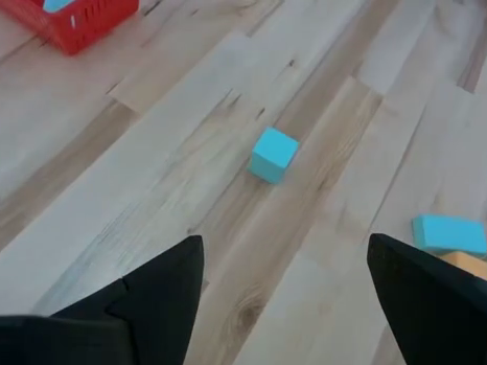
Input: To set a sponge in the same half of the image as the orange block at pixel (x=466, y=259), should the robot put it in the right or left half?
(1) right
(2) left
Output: 1
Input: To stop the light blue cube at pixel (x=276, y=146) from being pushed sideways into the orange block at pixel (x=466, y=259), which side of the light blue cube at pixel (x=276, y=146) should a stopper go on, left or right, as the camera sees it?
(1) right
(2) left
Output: 1
